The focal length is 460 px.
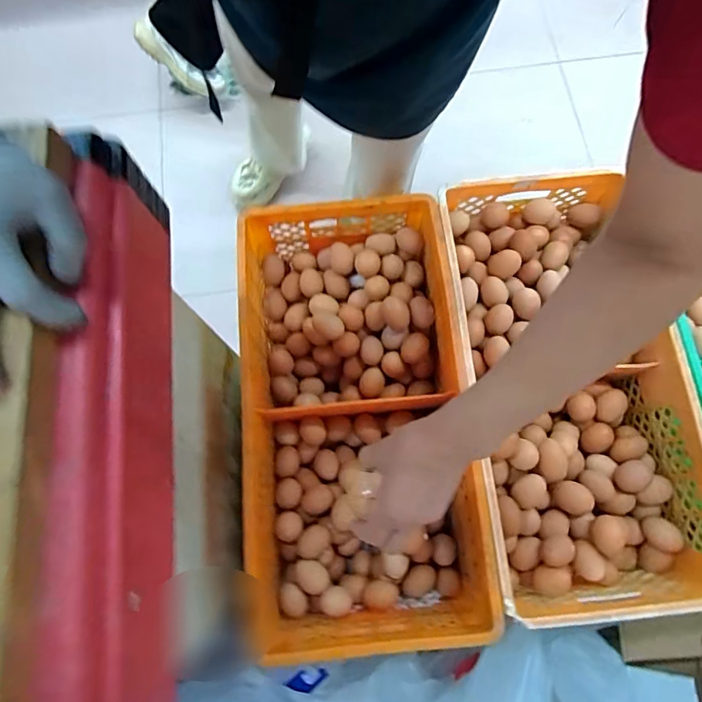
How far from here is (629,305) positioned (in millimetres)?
293

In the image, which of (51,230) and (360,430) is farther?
(360,430)

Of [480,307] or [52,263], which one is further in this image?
[480,307]

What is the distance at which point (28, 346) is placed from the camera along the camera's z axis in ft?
0.968

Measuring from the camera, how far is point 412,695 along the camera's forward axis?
65.8 cm

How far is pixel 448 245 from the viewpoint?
704mm

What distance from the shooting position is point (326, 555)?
73.8 cm

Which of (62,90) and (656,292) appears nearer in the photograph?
(656,292)

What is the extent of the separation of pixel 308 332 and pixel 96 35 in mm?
1783

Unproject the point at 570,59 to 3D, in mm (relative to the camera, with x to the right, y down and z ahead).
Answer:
(647, -861, 1348)

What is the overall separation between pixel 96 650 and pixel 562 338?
37.1 cm

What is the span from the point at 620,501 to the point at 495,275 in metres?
0.398

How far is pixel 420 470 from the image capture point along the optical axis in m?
0.382

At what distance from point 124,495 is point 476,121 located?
1.515 meters

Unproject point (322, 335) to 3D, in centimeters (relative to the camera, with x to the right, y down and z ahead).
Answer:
(-4.9, -2.7, 76.9)

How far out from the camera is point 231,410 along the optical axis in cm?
83.4

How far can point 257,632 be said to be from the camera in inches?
23.67

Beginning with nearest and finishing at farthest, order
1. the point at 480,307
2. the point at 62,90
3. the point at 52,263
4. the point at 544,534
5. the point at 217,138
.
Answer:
the point at 52,263, the point at 544,534, the point at 480,307, the point at 217,138, the point at 62,90

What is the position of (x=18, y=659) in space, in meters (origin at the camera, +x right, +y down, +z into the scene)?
(-0.188, 0.174, 0.258)

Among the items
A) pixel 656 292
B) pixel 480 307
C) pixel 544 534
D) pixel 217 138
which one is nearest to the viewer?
pixel 656 292

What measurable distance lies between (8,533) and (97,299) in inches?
6.56

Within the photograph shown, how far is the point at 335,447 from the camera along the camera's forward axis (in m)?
0.831

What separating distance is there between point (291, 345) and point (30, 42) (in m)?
1.692
